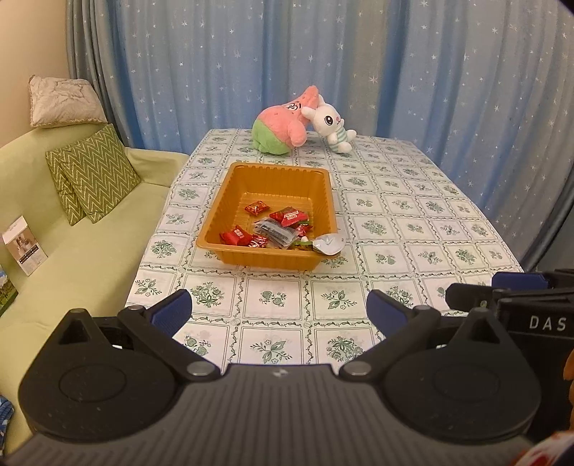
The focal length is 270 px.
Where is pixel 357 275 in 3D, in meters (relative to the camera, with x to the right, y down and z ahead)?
(0.131, 0.082, 0.434)

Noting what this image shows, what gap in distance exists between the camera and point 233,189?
0.55 meters

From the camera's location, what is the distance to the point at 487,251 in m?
0.48

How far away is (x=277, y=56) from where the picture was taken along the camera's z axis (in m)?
0.95

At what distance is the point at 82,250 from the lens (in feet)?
2.86

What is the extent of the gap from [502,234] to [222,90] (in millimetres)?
1631

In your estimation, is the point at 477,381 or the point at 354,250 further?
the point at 354,250

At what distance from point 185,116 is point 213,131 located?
37.9 centimetres

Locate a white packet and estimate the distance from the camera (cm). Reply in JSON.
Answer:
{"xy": [328, 244], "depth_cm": 37.2}

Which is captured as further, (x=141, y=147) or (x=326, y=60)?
(x=141, y=147)

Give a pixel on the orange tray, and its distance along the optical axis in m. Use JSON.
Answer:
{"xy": [230, 206], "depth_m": 0.516}

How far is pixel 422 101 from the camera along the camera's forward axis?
871mm

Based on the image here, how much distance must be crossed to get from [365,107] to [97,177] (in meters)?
1.19

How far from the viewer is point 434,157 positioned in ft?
3.39

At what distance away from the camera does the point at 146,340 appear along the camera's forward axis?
0.07m

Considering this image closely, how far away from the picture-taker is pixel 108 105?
1.14 meters

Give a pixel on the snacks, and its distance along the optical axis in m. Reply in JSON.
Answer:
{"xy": [278, 231], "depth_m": 0.474}

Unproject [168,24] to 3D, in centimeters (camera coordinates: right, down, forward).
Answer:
(-51.0, -92.7, 88.5)

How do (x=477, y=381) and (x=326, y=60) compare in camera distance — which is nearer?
(x=477, y=381)

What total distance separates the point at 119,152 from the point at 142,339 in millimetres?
1380
